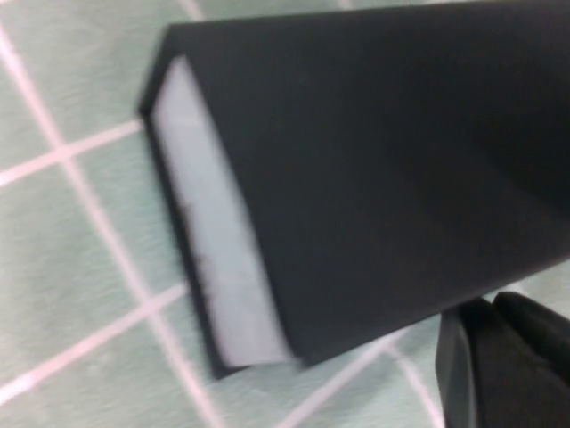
[request] How much distance separates the camera from pixel 102,21?
[reply] 5.4in.
[request] Tell me the distance from the viewpoint to pixel 57,255.
[reply] 4.6in.
[request] Find the distance between pixel 45,335 and pixel 69,394.
[reply] 0.5in.
[request] What's the length of the vector from pixel 53,308 to pixel 61,374?
[reply] 0.5in.
[request] So how far away from us is pixel 45,335 in this picture?
[reply] 4.4in.
